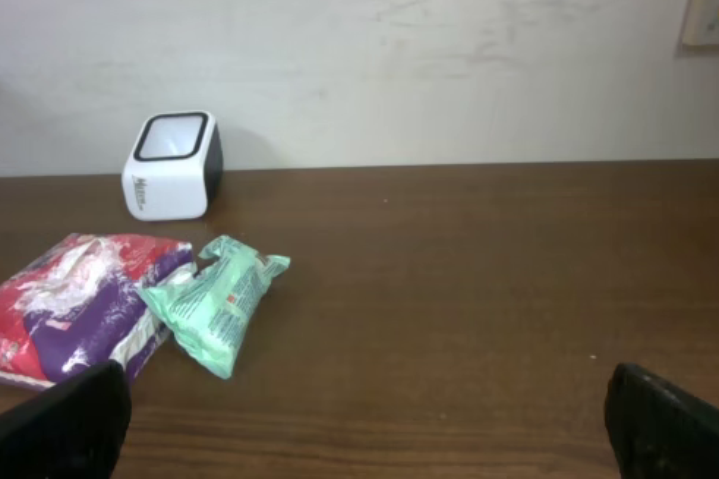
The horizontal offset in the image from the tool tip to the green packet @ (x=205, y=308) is 11 centimetres left.
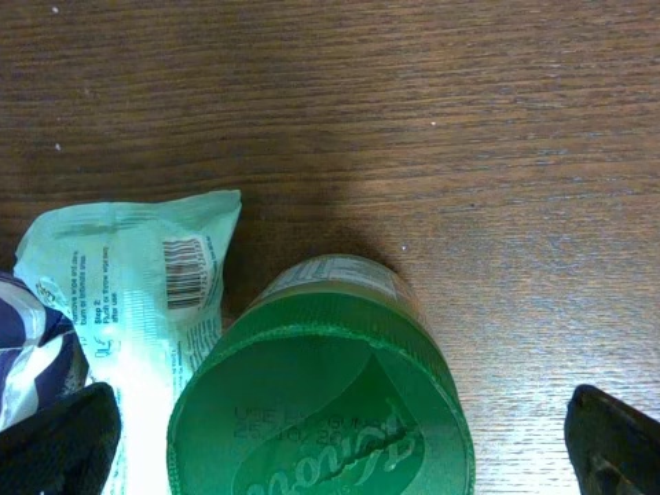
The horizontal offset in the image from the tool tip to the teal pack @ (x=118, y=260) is 7 centimetres left.
